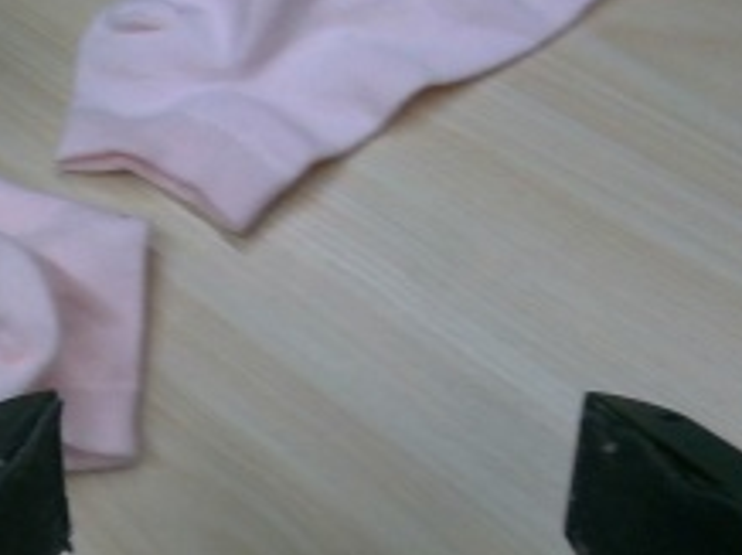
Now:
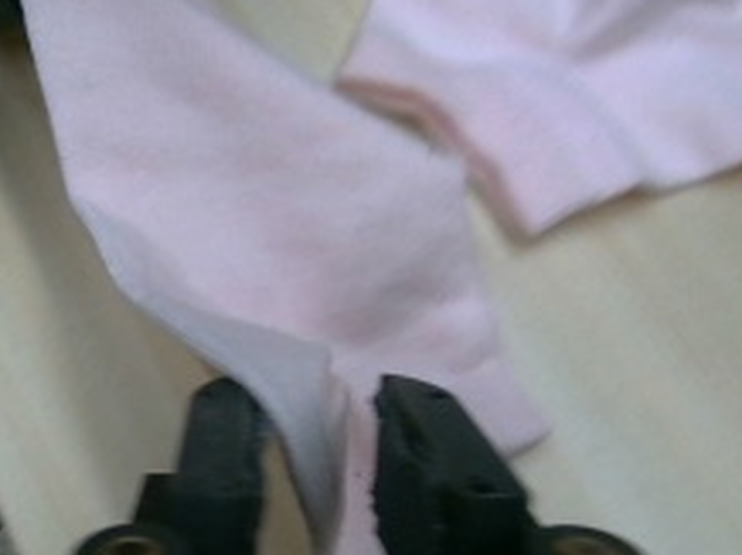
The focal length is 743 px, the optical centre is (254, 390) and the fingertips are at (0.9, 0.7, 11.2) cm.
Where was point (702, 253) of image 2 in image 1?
[400, 186]
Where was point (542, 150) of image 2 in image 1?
[231, 159]
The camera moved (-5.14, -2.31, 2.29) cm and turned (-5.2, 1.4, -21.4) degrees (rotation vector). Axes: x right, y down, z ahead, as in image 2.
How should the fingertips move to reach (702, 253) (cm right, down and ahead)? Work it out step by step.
Match in image 1: (400, 186)
Lens distortion: small
Without the rotation = (400, 186) rotated by (5.2, -1.4, 21.4) degrees = (463, 181)
Disparity in x = 463 - 702 = -239 px
Pixels from centre = 463 - 254 = 209 px
Depth = (focal length * move right - pixels from centre * move ahead) / disparity = (743 * (-5.14) - 209 * 2.29) / (-239) = (-3819.02 - 478.61) / (-239) = -4297.63 / (-239) = 18.0 cm
Right of the camera ~ 11.0 cm
Down from the camera ~ -3.4 cm
From the fingertips = (right, down, depth) - fingertips = (11.0, -3.4, 18.0) - (0.9, 0.7, 11.2) = (10.1, -4.1, 6.8) cm
Would the fingertips close on that exact spot? no
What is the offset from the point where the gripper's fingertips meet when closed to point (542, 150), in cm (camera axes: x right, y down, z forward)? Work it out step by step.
Match in image 1: (231, 159)
Lens distortion: small
Without the rotation = (231, 159) rotated by (5.2, -1.4, 21.4) degrees = (314, 89)
Disparity in x = 314 - 542 = -228 px
Pixels from centre = 314 - 254 = 60 px
Depth = (focal length * move right - pixels from centre * move ahead) / disparity = (743 * (-5.14) - 60 * 2.29) / (-228) = (-3819.02 - 137.4) / (-228) = -3956.42 / (-228) = 17.4 cm
Right of the camera = (x - centre x) * depth / focal length = (542 - 254) * 17.4 / 743 = 6.7 cm
Down from the camera = (y - centre y) * depth / focal length = (150 - 390) * 17.4 / 743 = -5.6 cm
From the fingertips = (right, down, depth) - fingertips = (6.7, -5.6, 17.4) - (0.9, 0.7, 11.2) = (5.8, -6.3, 6.2) cm
Would the fingertips close on that exact spot? no
